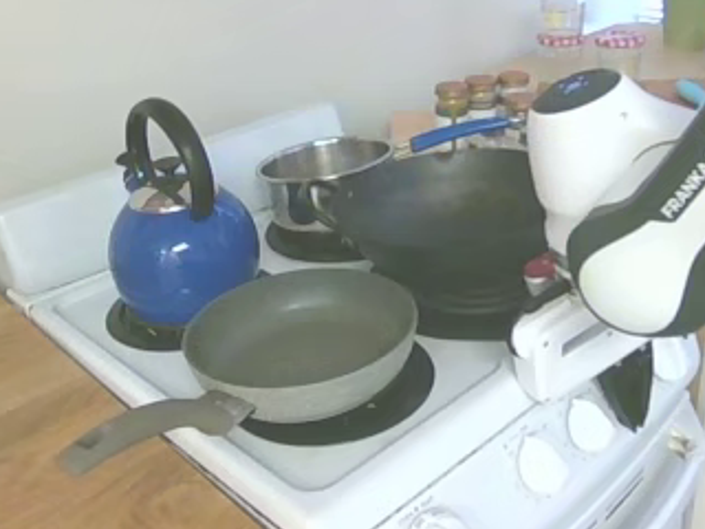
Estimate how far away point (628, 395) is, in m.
0.770
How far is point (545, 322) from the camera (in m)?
0.694
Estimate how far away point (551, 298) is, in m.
0.698
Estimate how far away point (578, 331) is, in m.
0.709
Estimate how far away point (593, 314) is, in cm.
70.6
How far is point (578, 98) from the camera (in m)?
0.621
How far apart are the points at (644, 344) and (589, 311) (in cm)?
9.1
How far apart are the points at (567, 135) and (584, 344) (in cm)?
19.5
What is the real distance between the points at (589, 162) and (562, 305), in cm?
14.1
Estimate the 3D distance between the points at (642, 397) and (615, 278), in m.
0.291
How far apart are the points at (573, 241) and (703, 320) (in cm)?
9.3
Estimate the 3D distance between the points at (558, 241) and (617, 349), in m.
0.124
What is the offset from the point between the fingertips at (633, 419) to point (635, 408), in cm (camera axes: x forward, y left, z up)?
-2.2, 0.6, 1.6
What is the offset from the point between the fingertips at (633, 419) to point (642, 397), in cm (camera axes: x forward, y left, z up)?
-2.4, 0.0, 2.6
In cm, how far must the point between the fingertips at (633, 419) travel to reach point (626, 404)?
4.0
